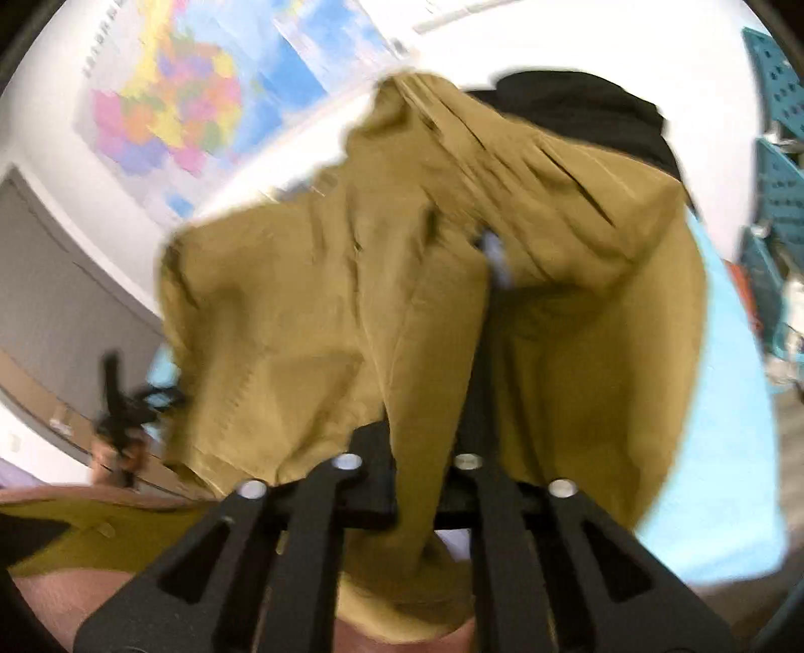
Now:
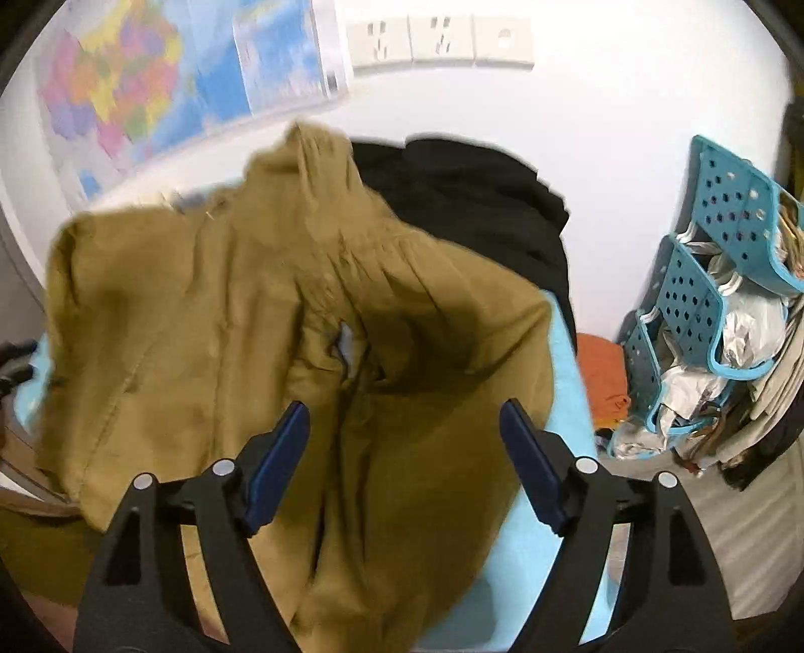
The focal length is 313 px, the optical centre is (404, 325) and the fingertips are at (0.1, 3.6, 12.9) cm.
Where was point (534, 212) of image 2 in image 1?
[635, 119]
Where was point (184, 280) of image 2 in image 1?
[307, 254]
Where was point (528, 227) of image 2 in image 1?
[634, 132]
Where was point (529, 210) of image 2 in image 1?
[630, 118]
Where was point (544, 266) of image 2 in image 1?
[660, 165]
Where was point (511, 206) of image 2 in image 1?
[614, 118]
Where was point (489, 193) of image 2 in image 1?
[592, 111]
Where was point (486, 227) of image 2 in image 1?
[601, 138]
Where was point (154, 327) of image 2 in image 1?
[282, 301]
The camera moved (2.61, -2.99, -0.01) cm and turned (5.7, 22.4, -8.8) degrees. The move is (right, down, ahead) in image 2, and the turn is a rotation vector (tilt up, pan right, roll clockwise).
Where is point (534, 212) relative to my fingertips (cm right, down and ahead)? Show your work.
Match in image 1: (635, 119)
Lens distortion: too large to triangulate
Depth ≈ 27.3 cm
Right of the camera ≈ 12.7 cm
Down from the camera ≈ -11.0 cm
Offset = (right, down, depth) - fingertips = (12.7, -11.0, 27.3) - (0.1, 3.6, 12.9) = (12.6, -14.6, 14.4) cm
Between the fingers? no
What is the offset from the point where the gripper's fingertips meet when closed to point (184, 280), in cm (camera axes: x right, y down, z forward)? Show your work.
Match in image 1: (307, 254)
Lens distortion: too large to triangulate
Depth ≈ 25.3 cm
Right of the camera ≈ -22.0 cm
Down from the camera ≈ -4.5 cm
Offset = (right, down, depth) - fingertips = (-22.0, -4.5, 25.3) - (0.1, 3.6, 12.9) = (-22.1, -8.1, 12.4) cm
Between the fingers? no
